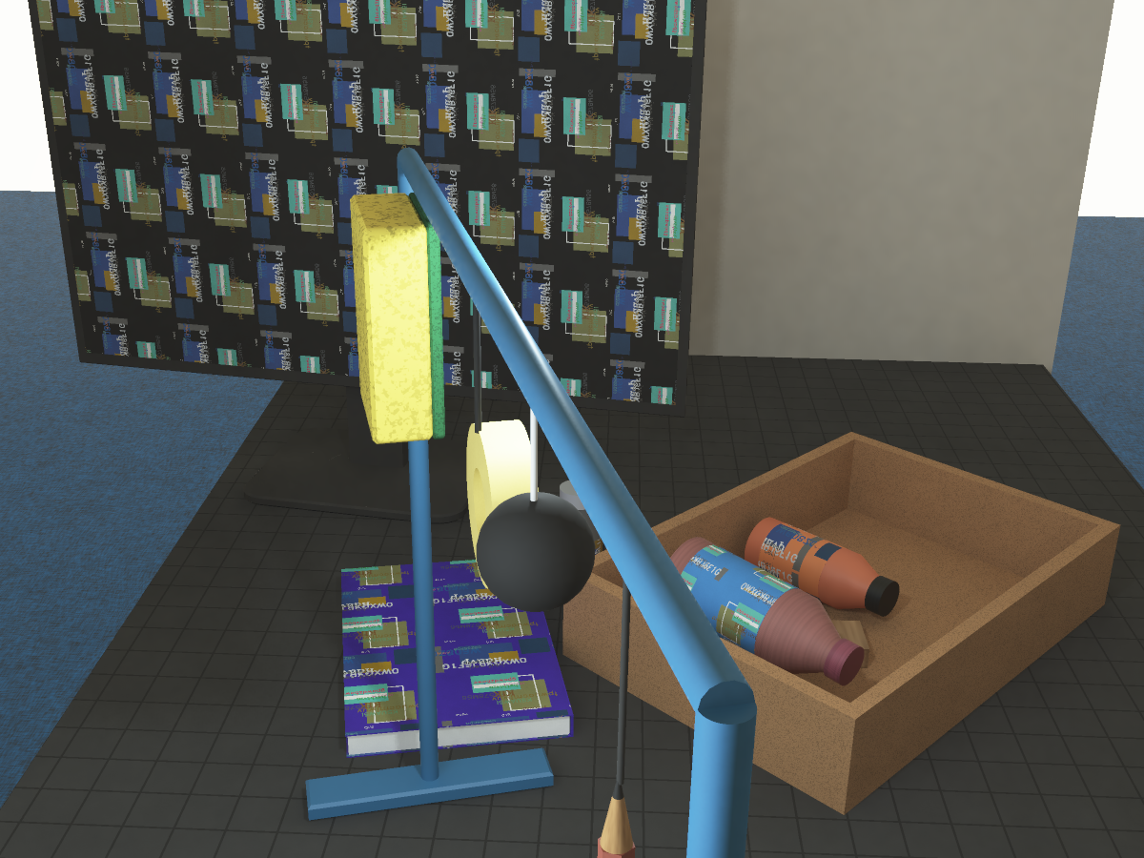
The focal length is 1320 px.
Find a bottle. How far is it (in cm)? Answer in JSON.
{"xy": [820, 567], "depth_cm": 107.2}
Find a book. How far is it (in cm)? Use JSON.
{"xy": [475, 663], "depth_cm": 97.9}
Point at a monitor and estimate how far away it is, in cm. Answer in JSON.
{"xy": [317, 114], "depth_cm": 117.3}
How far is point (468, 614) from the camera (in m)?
1.042
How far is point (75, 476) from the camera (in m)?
3.071
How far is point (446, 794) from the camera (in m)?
0.861
